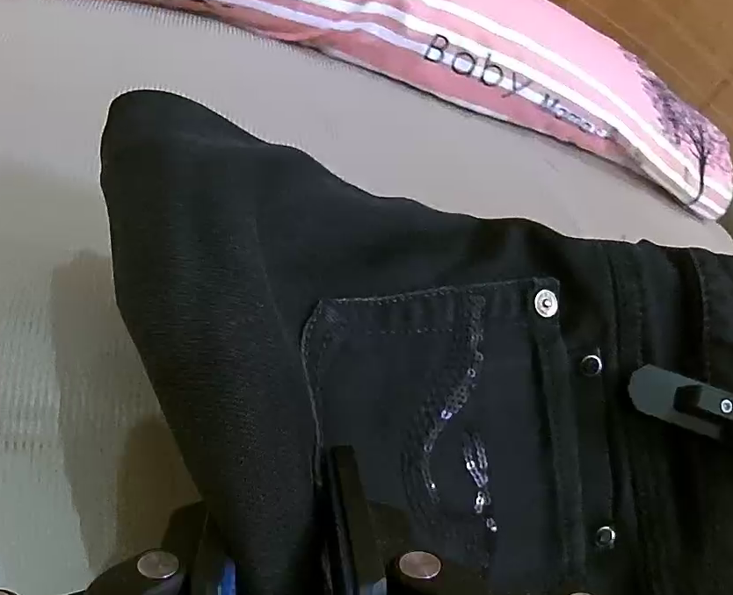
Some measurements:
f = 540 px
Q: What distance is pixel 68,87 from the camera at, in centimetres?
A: 24.3 cm
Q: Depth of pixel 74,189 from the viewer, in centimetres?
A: 21.4 cm
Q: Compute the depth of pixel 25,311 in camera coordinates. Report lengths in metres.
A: 0.176 m
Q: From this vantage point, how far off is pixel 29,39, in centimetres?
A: 24.9 cm
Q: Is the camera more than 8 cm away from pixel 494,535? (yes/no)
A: yes
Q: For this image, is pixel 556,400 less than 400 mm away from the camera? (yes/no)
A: yes
